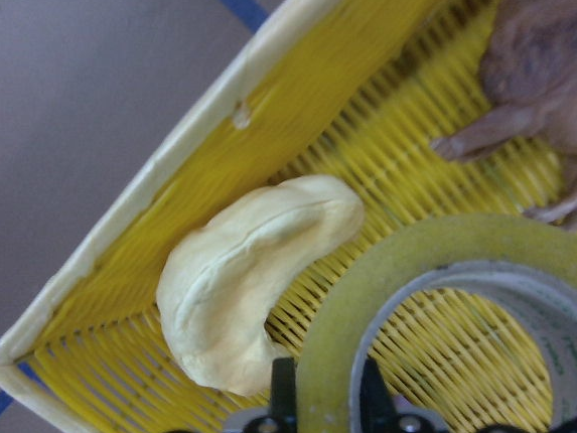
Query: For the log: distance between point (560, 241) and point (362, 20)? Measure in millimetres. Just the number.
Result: 87
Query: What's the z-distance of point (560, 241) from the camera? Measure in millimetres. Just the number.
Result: 133
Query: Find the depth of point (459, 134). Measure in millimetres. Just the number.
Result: 169
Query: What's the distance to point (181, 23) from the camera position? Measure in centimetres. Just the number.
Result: 19.7
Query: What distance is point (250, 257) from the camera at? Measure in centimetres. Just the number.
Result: 17.2
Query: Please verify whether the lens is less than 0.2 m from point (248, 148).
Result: yes
